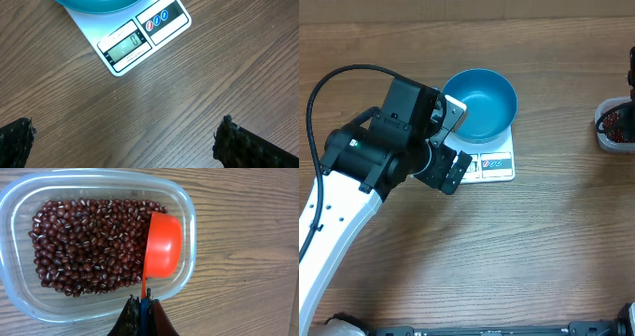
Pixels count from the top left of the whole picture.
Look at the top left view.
From the fingertips, the distance to the scale at (133,42) comes to 0.215 meters.
